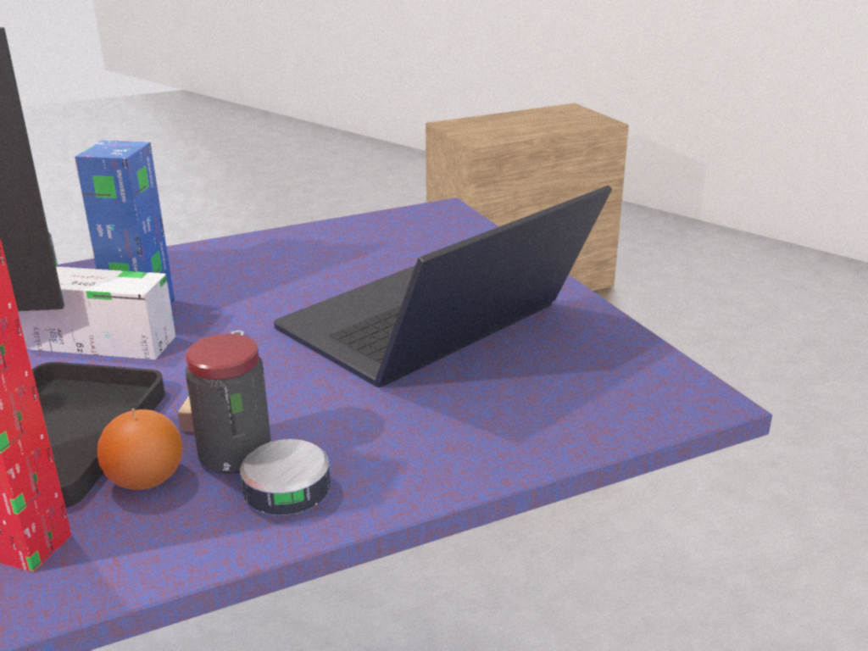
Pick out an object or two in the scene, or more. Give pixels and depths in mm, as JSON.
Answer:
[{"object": "box", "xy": [124, 208], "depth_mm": 1157}, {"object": "jar", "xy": [227, 400], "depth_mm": 888}]

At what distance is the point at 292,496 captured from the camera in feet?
2.823

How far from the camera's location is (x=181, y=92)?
5.220m

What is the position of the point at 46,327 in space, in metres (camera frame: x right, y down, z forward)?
(-0.482, 0.003, 1.147)

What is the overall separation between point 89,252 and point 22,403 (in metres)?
2.572

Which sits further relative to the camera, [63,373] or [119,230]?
[119,230]

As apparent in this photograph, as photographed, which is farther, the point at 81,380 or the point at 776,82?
the point at 776,82

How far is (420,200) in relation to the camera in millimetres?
3609

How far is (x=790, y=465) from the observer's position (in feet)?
6.744

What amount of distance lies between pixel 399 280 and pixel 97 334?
0.413 meters

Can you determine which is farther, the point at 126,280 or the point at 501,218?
the point at 501,218

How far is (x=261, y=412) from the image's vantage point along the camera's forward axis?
92.1 cm

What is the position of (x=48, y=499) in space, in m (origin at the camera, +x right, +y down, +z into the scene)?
(-0.340, 0.154, 0.813)

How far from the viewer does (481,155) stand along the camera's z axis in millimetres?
2486

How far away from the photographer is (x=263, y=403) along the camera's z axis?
92.2 cm

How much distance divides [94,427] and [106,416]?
0.89 inches

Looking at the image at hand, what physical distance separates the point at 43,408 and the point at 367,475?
15.51 inches

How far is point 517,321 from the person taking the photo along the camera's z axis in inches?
48.15
